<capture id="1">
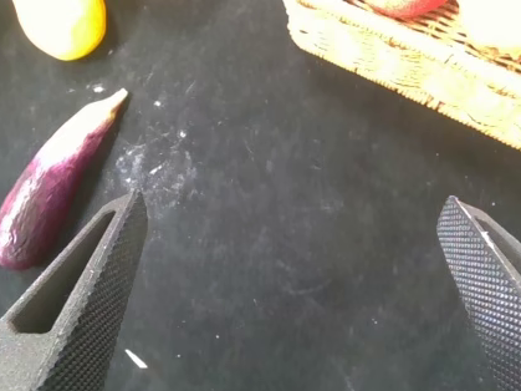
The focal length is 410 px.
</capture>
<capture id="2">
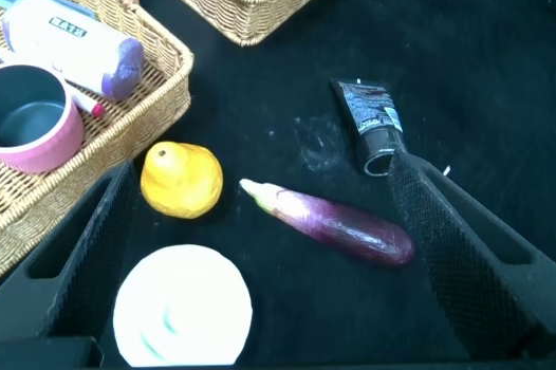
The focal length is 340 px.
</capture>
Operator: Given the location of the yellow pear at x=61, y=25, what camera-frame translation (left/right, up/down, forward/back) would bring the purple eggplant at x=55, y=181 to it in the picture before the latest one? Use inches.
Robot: right 0.1 in, up 5.0 in and forward 0.2 in
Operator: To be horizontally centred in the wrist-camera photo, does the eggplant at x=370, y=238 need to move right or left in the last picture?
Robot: left
